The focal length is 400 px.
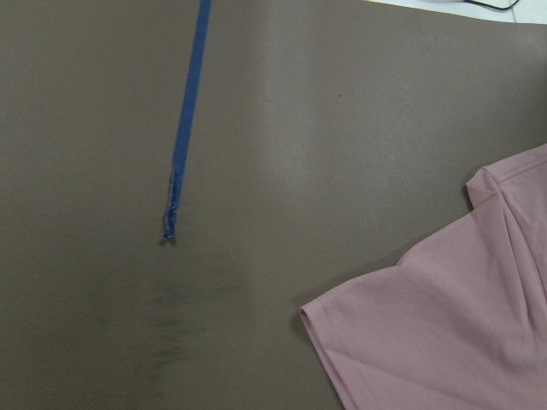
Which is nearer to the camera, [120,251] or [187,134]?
[120,251]

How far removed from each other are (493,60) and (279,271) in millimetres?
291

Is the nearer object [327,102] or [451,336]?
[451,336]

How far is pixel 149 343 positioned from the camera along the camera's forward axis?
240mm

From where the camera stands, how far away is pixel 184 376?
0.235 meters

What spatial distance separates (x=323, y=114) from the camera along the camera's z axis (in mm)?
322

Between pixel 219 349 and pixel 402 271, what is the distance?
0.134 metres

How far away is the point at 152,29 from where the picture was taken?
0.332 meters

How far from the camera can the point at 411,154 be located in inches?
12.54

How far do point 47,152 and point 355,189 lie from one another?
8.76 inches

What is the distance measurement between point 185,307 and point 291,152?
0.451 ft

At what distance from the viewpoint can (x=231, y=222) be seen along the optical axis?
27.6 centimetres

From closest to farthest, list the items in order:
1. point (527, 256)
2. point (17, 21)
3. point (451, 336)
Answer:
point (451, 336)
point (527, 256)
point (17, 21)

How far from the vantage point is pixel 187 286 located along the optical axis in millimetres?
256

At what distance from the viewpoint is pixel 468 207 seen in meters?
0.307

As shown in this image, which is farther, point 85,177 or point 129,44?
point 129,44

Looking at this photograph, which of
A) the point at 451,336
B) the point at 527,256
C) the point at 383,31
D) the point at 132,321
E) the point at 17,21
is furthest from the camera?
the point at 383,31

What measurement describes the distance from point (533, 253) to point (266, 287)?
0.676ft

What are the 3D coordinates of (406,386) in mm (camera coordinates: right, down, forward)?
(83, 113, 249)

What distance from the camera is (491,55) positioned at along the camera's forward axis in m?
0.374

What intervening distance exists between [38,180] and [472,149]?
1.085ft

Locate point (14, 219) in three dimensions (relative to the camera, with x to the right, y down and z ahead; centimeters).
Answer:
(-16.9, 0.8, 25.8)

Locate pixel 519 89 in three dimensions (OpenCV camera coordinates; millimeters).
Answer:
(224, -108, 362)
